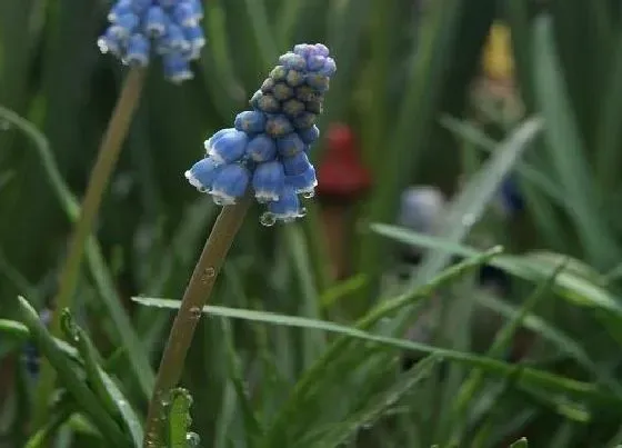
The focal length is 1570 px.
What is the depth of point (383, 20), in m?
0.618
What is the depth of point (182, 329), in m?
0.351
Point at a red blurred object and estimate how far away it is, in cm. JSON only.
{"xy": [340, 192], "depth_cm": 59.4}
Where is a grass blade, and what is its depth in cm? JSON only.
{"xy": [400, 344], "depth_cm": 40.6}
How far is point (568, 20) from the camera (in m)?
0.630
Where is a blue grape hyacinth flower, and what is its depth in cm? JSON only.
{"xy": [272, 139], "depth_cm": 33.8}
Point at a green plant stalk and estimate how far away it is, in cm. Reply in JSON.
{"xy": [88, 218], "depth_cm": 41.4}
